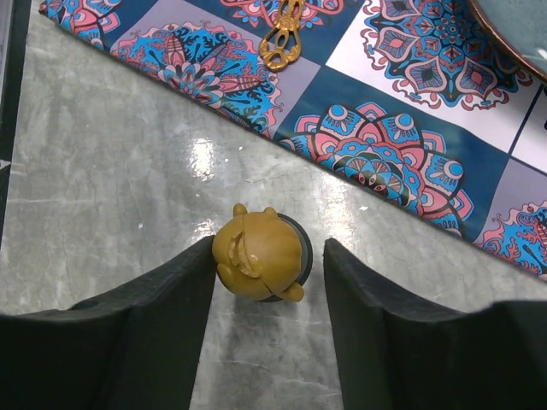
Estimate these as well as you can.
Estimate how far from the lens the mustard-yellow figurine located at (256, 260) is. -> around 12.0 centimeters
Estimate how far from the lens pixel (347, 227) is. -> around 18.0 centimeters
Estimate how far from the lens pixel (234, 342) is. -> around 17.0 centimeters
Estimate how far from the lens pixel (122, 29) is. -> around 20.8 centimeters
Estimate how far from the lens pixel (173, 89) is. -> around 20.5 centimeters
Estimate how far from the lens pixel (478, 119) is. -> around 18.8 centimeters
